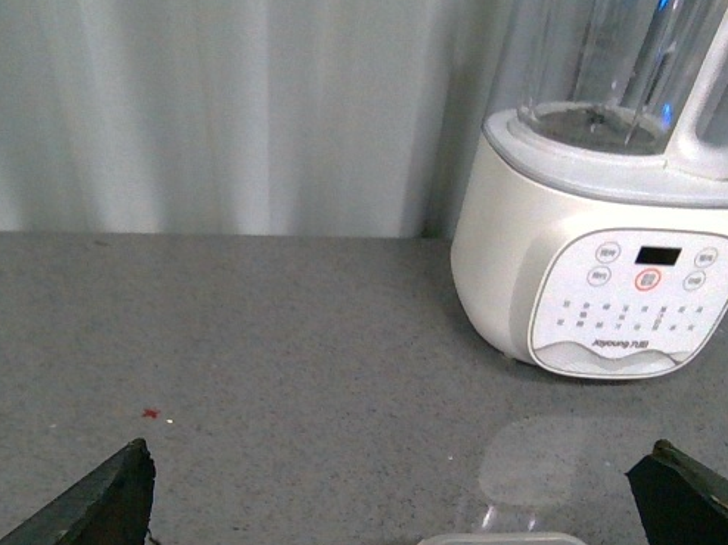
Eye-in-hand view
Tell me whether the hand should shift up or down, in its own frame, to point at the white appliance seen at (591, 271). down
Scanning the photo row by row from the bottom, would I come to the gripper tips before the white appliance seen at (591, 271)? yes
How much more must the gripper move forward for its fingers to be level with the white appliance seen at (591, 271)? 12.7 in
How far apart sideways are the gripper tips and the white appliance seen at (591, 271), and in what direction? right by 7.0 in
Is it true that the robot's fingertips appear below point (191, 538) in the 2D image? no
